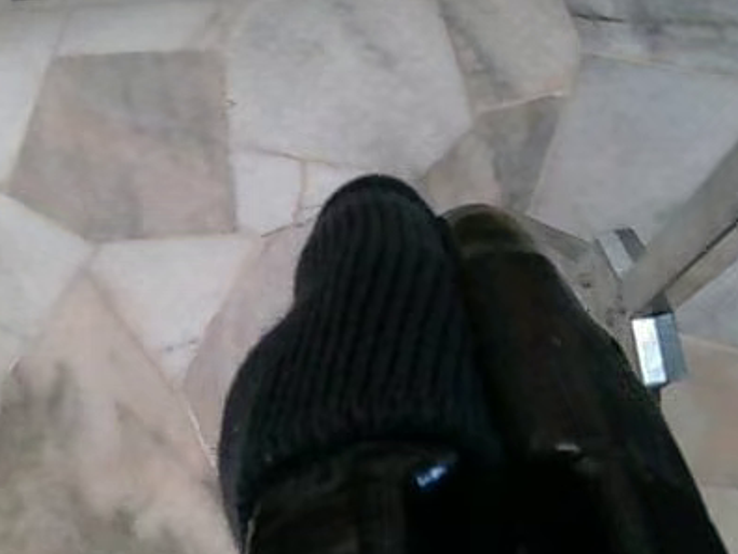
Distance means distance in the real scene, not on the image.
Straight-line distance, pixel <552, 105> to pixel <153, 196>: 45.2 cm.
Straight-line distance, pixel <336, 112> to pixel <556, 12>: 27.4 cm.
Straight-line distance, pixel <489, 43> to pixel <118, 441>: 59.0 cm.
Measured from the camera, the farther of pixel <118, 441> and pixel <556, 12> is pixel <556, 12>.
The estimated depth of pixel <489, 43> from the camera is 87.1 cm.
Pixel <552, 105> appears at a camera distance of 83.4 cm.
